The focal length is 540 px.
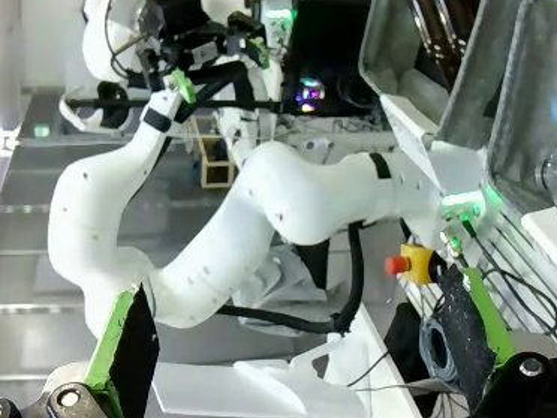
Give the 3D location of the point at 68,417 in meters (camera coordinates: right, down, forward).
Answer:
(-0.041, 0.041, 0.096)

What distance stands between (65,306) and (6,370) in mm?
632

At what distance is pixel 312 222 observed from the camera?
811mm

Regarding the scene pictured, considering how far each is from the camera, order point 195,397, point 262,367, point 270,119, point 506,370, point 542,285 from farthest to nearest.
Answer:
point 270,119 → point 262,367 → point 195,397 → point 542,285 → point 506,370

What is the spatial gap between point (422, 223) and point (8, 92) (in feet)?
16.692

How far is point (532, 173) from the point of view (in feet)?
1.866

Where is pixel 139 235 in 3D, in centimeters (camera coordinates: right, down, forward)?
(-107.9, 21.9, 418.4)

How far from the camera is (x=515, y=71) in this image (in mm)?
502

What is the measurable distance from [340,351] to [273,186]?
598 mm

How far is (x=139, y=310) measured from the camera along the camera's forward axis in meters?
0.140

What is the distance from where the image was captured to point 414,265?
41.22 inches

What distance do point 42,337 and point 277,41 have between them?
2.370 metres

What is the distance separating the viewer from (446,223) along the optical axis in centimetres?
92.6

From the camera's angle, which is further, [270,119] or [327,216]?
[270,119]

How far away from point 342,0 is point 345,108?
668 mm

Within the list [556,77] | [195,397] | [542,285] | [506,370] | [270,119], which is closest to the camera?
[506,370]

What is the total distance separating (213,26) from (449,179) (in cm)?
43.5

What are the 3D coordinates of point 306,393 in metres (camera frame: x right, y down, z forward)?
(0.053, 0.353, 1.008)

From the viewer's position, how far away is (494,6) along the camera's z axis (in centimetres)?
53.0

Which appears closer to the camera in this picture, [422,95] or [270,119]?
[422,95]

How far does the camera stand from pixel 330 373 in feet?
4.245

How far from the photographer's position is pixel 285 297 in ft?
8.742

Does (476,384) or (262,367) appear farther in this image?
(262,367)
